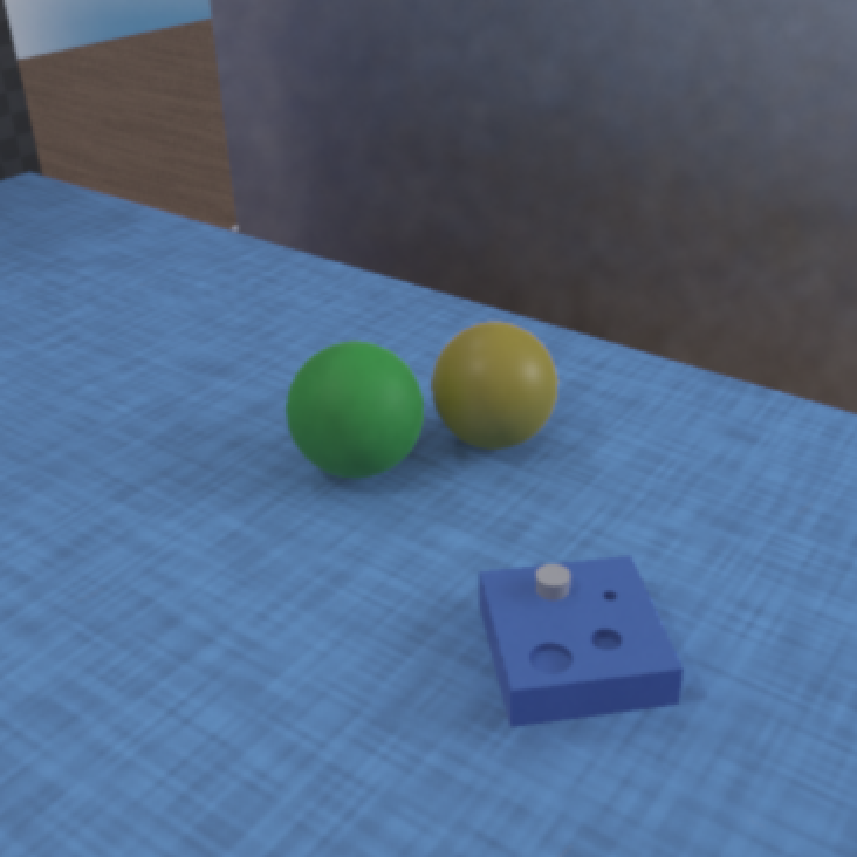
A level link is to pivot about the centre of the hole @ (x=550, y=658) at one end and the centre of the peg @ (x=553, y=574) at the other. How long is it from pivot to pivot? around 41 mm
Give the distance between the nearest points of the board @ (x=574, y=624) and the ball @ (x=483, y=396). around 99 mm
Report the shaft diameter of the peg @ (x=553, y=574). around 14 mm
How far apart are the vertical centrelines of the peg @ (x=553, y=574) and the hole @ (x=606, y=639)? around 36 mm
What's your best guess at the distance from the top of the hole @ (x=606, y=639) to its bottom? around 5 mm
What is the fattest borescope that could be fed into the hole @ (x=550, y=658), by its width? around 17 mm
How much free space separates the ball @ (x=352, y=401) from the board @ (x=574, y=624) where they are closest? around 92 mm
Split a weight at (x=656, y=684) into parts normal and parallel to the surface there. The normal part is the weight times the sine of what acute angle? around 1 deg
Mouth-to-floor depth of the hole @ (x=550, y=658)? around 4 mm
